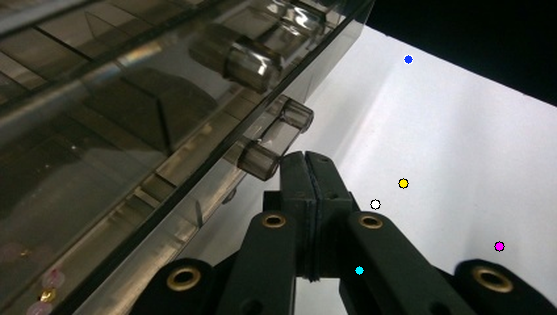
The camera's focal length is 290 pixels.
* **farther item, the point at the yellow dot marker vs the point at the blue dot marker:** the point at the blue dot marker
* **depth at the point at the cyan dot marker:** 6 centimetres
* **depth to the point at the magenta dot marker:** 15 centimetres
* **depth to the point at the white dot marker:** 15 centimetres
